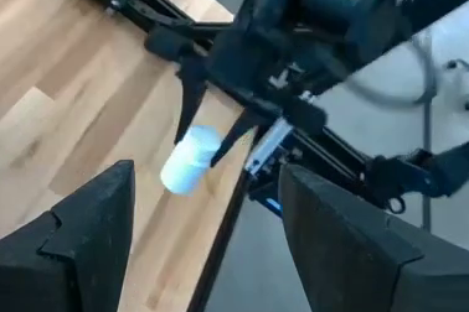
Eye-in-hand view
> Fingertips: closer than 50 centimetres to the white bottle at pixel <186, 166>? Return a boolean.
True
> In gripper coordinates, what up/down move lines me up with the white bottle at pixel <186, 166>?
Down: 13.9 centimetres
